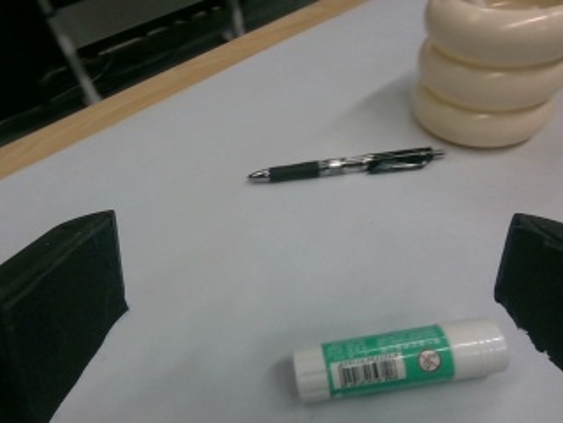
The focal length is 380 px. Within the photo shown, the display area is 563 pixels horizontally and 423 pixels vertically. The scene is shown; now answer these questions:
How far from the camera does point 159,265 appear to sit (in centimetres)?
25.3

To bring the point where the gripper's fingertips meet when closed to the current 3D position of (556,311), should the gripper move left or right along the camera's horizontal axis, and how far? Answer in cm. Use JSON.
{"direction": "right", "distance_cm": 4.7}

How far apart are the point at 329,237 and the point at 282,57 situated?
10.34 inches

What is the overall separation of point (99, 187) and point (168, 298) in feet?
0.442

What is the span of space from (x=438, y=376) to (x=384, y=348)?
0.027 meters

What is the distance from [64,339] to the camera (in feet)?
0.218

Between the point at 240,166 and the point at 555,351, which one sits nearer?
the point at 555,351

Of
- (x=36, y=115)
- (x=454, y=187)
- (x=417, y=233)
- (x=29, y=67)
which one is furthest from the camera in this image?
(x=36, y=115)

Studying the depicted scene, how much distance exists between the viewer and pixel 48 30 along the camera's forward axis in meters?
1.418

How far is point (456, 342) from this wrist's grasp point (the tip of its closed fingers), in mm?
109

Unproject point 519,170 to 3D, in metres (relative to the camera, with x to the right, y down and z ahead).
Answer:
(0.171, -0.030, 0.276)

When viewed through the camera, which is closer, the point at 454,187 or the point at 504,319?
the point at 504,319

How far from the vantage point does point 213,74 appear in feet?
1.522

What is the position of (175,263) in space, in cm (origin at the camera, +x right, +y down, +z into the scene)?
(-7.1, 3.4, 25.2)

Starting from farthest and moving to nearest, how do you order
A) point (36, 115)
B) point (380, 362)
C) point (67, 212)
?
point (36, 115) > point (67, 212) > point (380, 362)

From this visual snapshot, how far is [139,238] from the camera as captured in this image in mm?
270

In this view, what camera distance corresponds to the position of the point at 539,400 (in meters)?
0.177

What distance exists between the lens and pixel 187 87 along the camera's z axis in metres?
0.450

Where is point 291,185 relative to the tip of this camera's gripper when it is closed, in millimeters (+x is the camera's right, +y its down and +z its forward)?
(0, -27, 176)

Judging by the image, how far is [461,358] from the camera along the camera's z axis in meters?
0.173

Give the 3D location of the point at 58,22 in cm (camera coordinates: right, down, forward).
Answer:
(-83.7, -71.1, 140.6)

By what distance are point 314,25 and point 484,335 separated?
0.474m

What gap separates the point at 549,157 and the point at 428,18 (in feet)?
0.441

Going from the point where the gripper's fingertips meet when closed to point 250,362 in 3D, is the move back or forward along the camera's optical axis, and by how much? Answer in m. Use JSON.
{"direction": "forward", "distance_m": 0.089}

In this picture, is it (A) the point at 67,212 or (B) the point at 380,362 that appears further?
(A) the point at 67,212

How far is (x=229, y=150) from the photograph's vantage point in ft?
1.071

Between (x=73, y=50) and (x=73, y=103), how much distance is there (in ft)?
0.999
